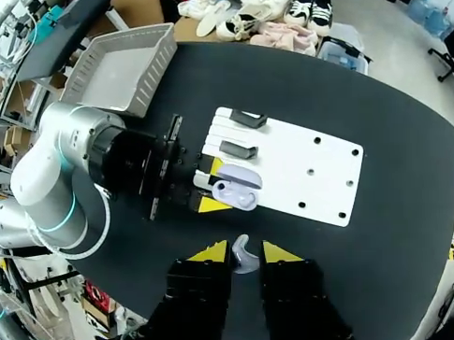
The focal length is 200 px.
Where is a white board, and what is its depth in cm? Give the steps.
Pixel: (307, 167)
Opposite edges: (270, 207), (293, 125)
Apparent size = √((293 − 270)² + (207 − 125)²) = 85 px
Physical size ≈ 15.6 cm
Distance = focal length × physical size ÷ apparent size = 200 × 15.6 ÷ 85 = 36.7 cm
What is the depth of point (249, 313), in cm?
31.9
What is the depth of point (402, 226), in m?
0.312
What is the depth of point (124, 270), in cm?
35.1
